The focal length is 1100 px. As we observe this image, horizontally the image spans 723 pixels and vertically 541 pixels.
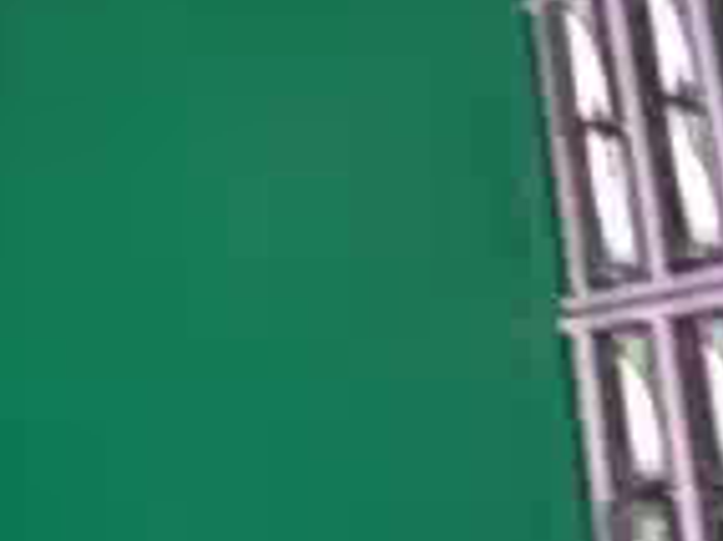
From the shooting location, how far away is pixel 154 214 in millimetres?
383

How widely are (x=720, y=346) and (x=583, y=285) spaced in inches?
3.04

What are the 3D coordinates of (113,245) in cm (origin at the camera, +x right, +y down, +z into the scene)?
(-8.4, -0.9, 36.8)

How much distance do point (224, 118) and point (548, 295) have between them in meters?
0.200

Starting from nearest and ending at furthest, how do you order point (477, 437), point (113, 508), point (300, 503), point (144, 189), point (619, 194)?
point (113, 508) → point (144, 189) → point (300, 503) → point (477, 437) → point (619, 194)

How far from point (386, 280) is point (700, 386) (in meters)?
0.146

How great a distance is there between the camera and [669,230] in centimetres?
50.8

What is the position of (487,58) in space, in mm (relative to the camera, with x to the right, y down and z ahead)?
(62, -106, 542)

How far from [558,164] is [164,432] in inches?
10.38

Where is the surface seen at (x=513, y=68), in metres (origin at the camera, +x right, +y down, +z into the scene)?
(0.076, -0.104, 0.555)

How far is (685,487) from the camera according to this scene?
1.601 ft

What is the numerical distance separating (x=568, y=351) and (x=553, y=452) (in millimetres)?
51

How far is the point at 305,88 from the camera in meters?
0.448

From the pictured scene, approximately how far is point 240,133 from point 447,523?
17.8cm

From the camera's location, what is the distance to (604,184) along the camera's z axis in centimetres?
52.8

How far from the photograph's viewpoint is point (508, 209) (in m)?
0.529

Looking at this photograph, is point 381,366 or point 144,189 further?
point 381,366

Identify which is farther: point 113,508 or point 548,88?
point 548,88

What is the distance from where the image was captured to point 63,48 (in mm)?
366

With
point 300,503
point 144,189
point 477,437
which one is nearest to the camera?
point 144,189

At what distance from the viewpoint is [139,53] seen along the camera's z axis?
0.390m

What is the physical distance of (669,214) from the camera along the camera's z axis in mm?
508

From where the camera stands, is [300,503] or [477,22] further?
[477,22]
